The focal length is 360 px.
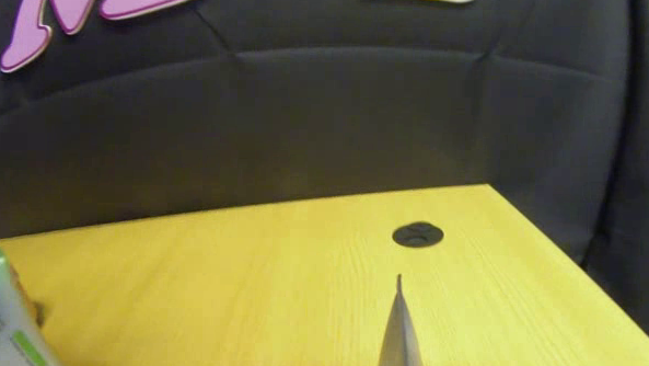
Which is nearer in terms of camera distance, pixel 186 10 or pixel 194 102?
pixel 186 10

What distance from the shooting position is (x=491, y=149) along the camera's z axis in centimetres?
48.1

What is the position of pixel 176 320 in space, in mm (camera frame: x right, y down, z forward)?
(-140, 130, 275)

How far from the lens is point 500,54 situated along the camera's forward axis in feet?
1.35

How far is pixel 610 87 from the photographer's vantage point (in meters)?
0.42

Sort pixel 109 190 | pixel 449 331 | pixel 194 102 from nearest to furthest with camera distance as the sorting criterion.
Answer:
pixel 449 331, pixel 194 102, pixel 109 190

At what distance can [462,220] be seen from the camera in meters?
0.40

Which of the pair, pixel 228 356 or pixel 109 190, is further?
pixel 109 190

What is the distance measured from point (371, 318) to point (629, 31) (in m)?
0.65

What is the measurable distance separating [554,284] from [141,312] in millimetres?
393

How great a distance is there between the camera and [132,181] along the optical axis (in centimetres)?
48.3

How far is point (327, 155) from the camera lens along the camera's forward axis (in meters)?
0.48

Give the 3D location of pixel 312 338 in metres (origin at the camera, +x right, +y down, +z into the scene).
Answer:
(-0.013, 0.129, 0.238)

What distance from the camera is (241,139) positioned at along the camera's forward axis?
462 mm

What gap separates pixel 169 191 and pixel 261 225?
0.557 feet

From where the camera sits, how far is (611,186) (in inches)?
19.00

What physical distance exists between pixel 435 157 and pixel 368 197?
0.385ft

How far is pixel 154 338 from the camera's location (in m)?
0.25

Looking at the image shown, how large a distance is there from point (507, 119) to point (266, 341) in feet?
1.48

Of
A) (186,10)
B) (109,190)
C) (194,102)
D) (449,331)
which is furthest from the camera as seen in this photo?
(109,190)

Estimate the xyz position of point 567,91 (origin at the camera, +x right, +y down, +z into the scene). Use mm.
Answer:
(358, -180, 432)

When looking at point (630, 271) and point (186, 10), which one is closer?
point (186, 10)

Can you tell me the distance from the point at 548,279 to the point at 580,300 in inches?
1.63
